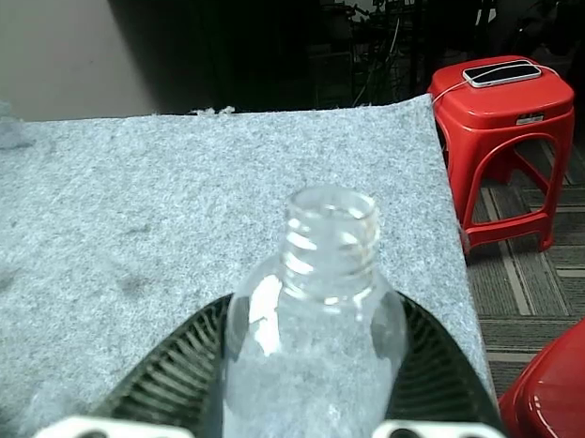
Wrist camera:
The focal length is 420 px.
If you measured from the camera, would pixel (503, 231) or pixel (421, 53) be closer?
pixel (503, 231)

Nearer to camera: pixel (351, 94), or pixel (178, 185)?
pixel (178, 185)

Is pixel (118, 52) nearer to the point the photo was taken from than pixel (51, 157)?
nope

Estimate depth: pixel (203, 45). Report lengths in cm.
108cm

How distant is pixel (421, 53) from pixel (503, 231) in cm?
97cm

